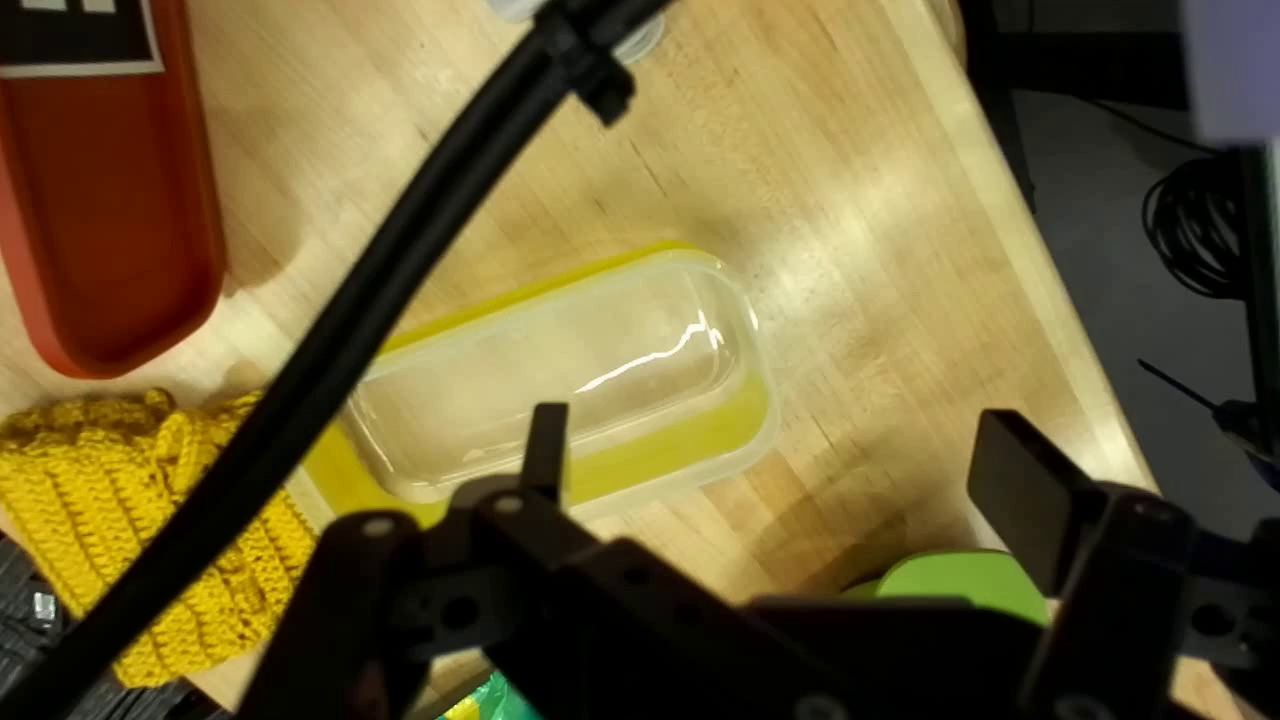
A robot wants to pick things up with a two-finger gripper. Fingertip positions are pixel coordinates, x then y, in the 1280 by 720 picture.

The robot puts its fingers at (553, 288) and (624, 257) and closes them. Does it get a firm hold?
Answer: No

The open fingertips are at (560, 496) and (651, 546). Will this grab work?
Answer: No

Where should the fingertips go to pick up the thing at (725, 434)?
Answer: [[573, 237], [604, 307]]

